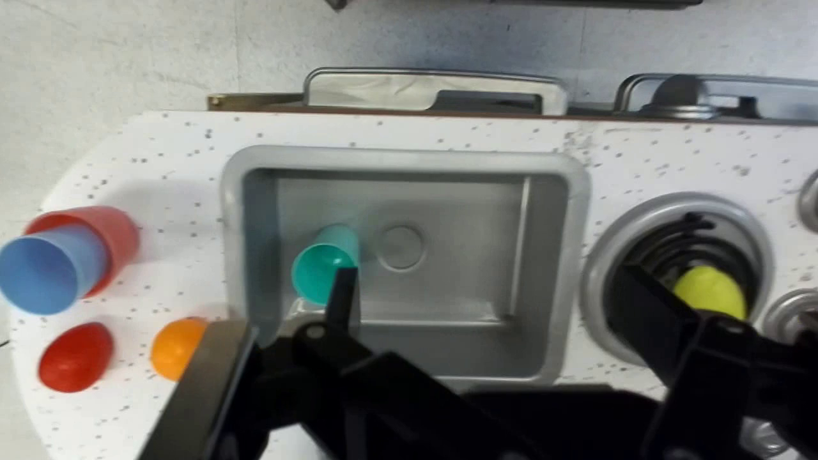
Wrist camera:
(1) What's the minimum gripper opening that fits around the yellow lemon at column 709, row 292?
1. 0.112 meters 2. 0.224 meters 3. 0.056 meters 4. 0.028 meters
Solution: 4
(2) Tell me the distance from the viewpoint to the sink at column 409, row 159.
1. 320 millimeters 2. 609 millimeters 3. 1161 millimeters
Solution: 1
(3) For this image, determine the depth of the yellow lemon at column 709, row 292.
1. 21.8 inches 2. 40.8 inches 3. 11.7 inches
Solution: 3
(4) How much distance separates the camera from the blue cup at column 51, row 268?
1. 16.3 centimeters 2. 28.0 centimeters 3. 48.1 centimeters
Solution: 2
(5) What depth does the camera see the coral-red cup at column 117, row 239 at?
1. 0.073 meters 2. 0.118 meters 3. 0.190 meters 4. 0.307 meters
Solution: 4
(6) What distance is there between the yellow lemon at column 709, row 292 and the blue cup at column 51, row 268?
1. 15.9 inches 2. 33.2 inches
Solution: 1
